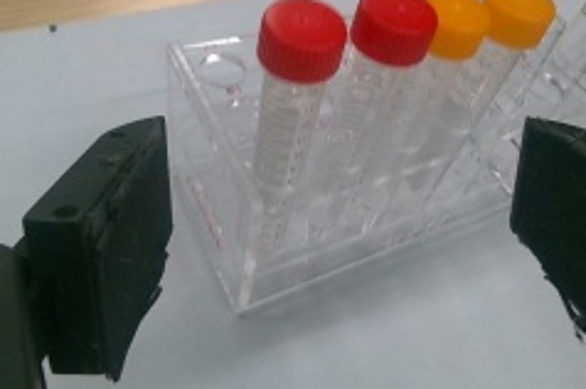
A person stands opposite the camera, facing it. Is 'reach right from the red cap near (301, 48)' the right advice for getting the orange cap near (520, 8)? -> no
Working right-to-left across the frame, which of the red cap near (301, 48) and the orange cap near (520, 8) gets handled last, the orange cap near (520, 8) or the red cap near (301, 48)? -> the red cap
